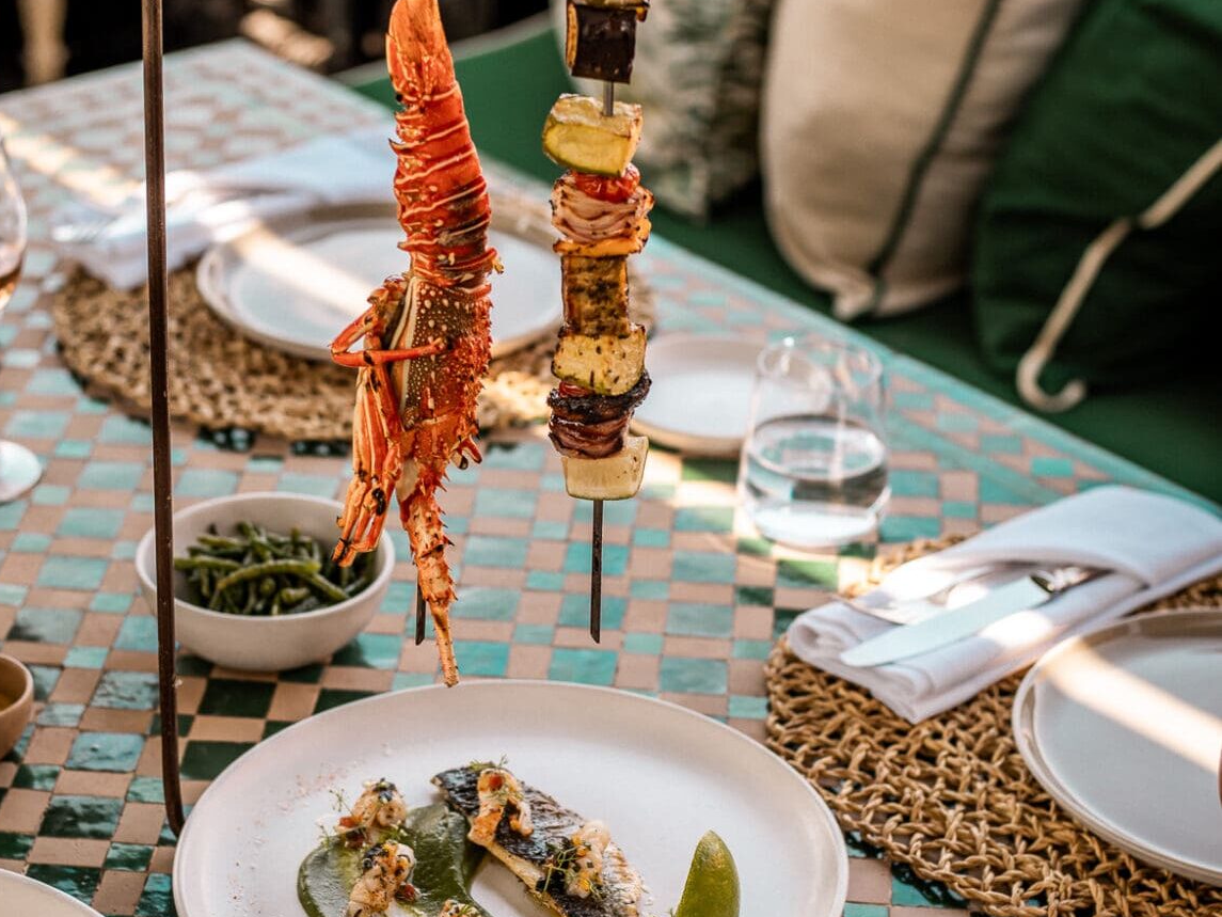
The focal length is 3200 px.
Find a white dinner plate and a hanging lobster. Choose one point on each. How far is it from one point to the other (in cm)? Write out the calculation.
White dinner plate: pixel (577, 771), depth ≈ 148.0 cm
Hanging lobster: pixel (423, 319), depth ≈ 130.4 cm
Difference in the image plane ≈ 21.0 cm
Depth difference = 148.0 − 130.4 = 17.6 cm
Distance = √(difference in the image plane² + depth difference²) = √(21.0² + 17.6²) = 27.4 cm
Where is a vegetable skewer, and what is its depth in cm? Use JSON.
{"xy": [602, 152], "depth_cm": 125.3}
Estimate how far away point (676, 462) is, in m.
1.785
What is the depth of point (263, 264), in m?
1.974
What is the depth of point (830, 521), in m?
1.699
